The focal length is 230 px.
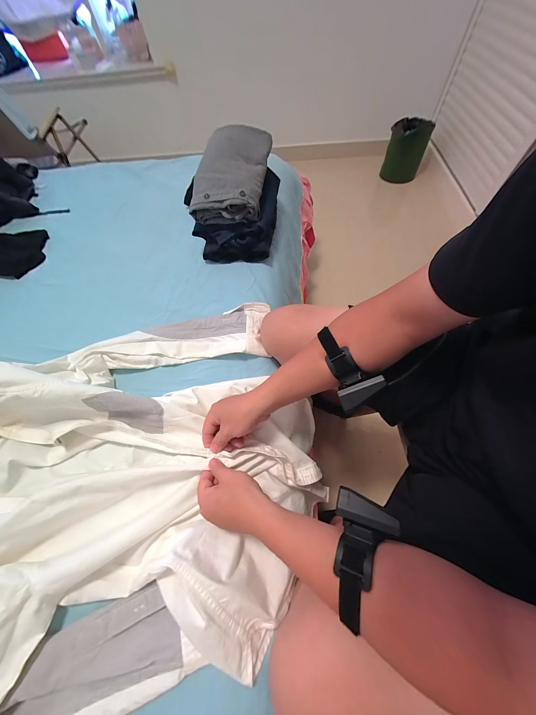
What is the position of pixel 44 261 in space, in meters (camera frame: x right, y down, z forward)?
(-0.673, -0.290, 0.706)

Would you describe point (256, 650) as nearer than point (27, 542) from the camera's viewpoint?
Yes

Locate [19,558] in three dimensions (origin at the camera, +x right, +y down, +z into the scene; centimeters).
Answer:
(-37.1, 30.0, 35.1)

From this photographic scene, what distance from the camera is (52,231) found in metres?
0.78

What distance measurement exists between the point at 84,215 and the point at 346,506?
3.807 ft

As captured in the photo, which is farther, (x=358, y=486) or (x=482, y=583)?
(x=358, y=486)

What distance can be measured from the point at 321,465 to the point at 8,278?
3.707 feet

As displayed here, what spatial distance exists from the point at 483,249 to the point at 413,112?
7.183ft

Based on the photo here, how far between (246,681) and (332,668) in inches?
5.22

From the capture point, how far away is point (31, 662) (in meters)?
0.30

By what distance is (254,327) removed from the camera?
50.6 cm

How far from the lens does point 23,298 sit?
63.0 centimetres

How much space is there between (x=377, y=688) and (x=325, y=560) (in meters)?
0.11

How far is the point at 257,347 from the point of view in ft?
1.60

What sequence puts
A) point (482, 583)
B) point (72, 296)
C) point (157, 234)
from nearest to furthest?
point (482, 583)
point (72, 296)
point (157, 234)

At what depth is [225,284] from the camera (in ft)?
1.92

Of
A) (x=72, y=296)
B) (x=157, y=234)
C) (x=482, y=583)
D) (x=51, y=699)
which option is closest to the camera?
(x=482, y=583)

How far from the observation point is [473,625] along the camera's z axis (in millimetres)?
190

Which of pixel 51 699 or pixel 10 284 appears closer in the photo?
pixel 51 699

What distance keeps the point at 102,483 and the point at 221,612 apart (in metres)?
0.24

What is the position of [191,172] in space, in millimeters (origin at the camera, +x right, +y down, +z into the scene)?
(-265, -640, 812)

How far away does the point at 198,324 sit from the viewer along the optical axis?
527 mm

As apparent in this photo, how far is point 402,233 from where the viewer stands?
1.62 metres
